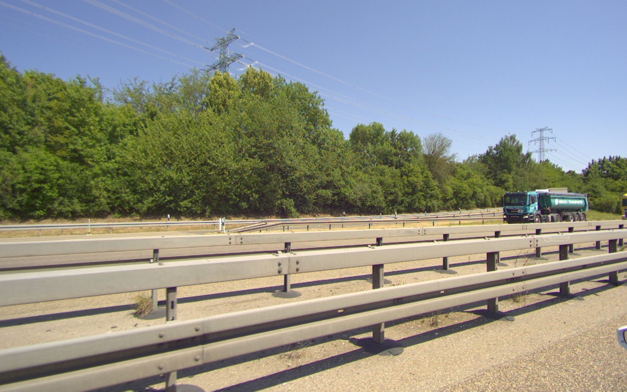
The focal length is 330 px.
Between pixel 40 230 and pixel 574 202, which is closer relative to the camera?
pixel 40 230

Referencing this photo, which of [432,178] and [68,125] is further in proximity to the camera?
[432,178]

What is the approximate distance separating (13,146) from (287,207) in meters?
24.6

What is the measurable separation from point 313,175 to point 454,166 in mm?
38657

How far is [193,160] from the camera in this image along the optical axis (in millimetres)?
36054

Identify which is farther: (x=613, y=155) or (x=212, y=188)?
(x=613, y=155)

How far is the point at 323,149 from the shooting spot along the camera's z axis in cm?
4160

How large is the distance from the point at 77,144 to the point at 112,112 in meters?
4.65

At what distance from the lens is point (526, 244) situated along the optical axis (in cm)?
473

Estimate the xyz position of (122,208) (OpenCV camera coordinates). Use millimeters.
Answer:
(-17183, 1025, 29654)

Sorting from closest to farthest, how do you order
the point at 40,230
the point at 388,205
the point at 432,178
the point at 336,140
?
the point at 40,230, the point at 336,140, the point at 388,205, the point at 432,178

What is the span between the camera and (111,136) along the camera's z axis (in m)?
31.5

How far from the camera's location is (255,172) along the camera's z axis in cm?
3779

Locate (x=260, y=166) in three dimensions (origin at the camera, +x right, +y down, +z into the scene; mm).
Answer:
(-6584, -3534, 40598)

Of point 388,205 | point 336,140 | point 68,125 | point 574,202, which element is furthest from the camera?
point 388,205

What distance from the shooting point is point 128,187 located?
1146 inches

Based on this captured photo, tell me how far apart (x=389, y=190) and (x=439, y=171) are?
53.4ft

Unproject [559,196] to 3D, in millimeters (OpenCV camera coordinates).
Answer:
(24010, 35, 31880)

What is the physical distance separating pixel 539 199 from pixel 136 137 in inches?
1571

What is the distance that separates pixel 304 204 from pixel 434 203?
1024 inches

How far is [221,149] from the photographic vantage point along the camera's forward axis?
32.2 metres

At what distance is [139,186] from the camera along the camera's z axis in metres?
29.8

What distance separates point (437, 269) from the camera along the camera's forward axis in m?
7.27
